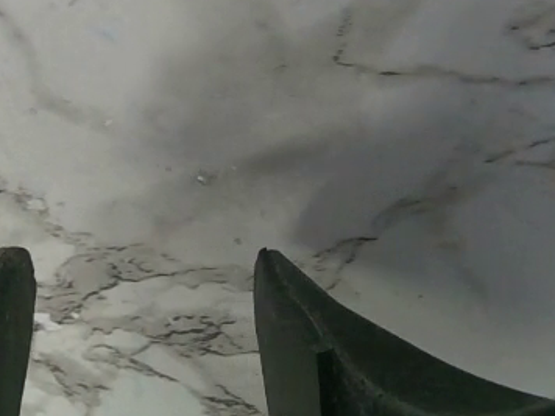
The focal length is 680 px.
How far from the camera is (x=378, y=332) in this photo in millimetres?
100

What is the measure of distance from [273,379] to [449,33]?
70mm

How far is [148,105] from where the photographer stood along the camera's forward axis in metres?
0.159

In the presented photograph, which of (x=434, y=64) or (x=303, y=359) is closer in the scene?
(x=303, y=359)

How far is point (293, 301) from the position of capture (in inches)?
4.34

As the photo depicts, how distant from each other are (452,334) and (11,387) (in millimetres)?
94

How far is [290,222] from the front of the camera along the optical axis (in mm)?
159

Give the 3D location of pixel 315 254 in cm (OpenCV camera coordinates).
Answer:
(0.8, 1.1, 16.0)

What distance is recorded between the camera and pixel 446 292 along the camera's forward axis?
0.152 metres

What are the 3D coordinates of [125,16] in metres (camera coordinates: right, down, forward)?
(-0.035, -0.044, 0.149)

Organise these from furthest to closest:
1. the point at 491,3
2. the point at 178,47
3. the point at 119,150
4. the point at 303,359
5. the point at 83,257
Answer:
the point at 83,257, the point at 119,150, the point at 178,47, the point at 491,3, the point at 303,359

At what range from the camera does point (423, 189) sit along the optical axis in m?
0.143

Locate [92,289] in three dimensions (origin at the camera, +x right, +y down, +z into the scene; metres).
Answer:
(-0.055, 0.024, 0.197)

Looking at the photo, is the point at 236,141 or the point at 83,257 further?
the point at 83,257

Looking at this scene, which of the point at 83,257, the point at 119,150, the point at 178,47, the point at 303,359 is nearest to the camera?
the point at 303,359

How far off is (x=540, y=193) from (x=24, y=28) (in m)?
0.123

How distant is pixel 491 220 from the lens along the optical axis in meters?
0.141

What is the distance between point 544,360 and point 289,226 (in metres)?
0.059

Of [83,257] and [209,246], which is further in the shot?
[83,257]

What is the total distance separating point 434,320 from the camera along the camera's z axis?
6.16 inches

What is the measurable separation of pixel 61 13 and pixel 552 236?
0.117 metres

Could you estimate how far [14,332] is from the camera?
0.122 meters

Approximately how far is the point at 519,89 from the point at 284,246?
62 millimetres
